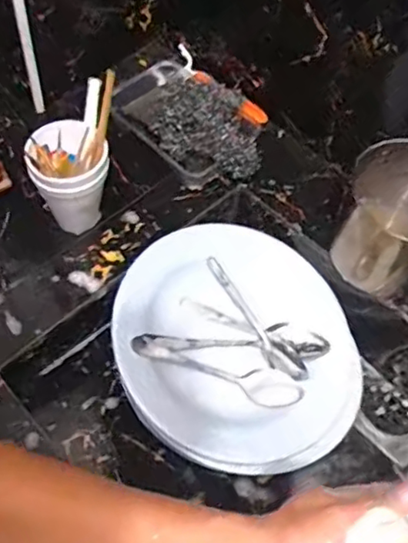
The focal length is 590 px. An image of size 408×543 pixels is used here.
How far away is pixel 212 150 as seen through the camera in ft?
2.141

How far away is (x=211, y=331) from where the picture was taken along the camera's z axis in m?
0.636

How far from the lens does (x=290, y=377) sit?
2.075 feet

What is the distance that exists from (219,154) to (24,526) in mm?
420

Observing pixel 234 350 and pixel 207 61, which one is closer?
pixel 234 350

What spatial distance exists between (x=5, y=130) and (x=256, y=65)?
32.4 centimetres

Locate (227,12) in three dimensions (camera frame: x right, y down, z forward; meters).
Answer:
(0.027, -0.313, 0.713)

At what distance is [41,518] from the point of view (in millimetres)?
400

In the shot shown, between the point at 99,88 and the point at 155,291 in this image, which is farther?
the point at 155,291

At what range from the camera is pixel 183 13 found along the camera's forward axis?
0.747 m

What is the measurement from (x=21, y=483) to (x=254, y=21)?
1.821 feet

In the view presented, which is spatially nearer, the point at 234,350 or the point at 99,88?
the point at 99,88

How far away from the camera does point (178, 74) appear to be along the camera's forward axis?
75.4 centimetres

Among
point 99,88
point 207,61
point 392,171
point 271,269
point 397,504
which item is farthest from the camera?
point 207,61

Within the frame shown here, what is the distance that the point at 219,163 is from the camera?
26.13 inches

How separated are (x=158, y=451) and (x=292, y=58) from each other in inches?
17.61

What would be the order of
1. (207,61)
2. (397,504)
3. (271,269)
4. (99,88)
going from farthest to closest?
(207,61), (271,269), (99,88), (397,504)

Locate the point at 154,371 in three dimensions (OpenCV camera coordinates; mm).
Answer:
(-50, 99, 590)

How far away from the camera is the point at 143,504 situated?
1.347 feet

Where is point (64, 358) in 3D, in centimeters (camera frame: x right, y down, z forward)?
(-15.5, 9.6, 64.7)

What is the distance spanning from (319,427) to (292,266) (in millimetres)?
180

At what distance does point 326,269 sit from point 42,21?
42.0 cm

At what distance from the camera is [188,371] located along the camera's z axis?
0.607 metres
